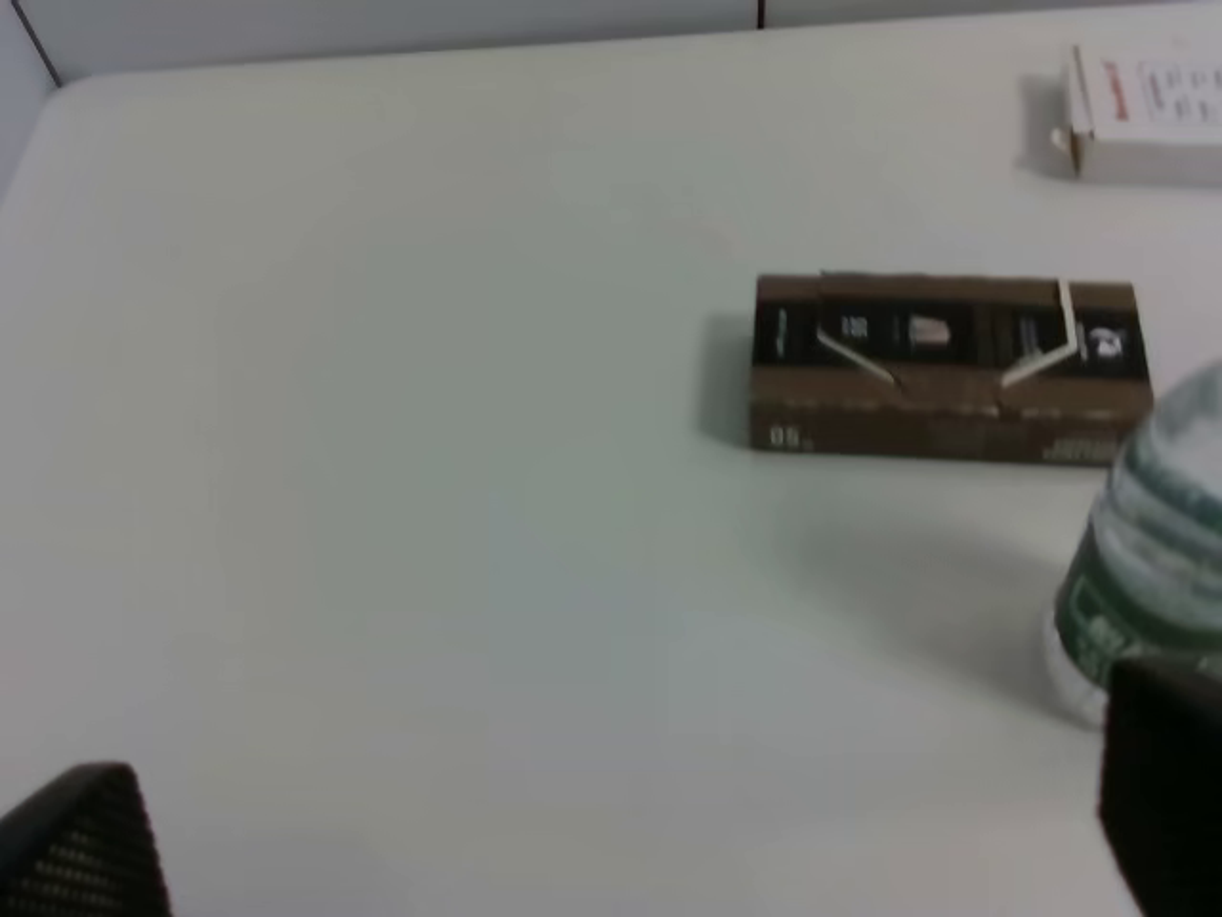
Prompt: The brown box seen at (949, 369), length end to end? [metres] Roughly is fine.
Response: 0.15

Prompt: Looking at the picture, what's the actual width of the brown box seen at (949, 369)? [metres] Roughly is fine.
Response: 0.08

